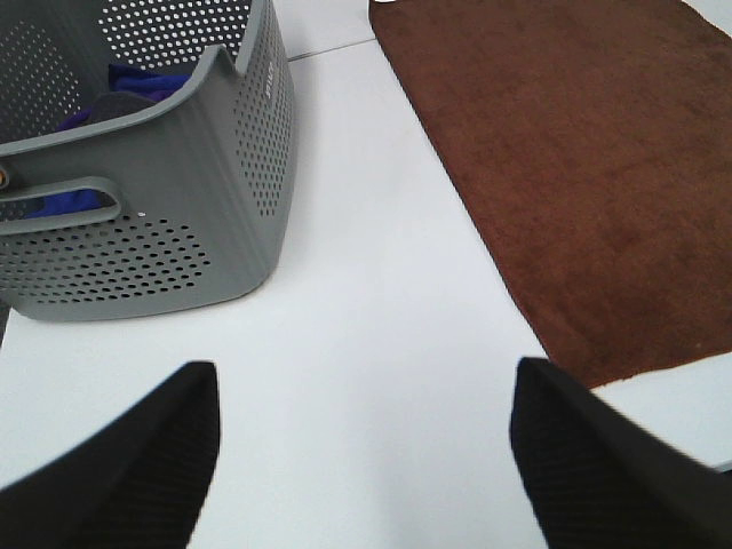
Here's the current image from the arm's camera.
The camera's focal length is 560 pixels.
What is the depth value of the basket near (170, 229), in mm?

379 millimeters

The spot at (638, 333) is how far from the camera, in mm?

385 millimeters

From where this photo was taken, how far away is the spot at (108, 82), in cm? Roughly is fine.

62 centimeters

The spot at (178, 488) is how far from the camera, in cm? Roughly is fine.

10 centimeters

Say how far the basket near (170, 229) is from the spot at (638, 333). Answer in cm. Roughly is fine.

32 centimeters

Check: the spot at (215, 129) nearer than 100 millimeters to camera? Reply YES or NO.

NO

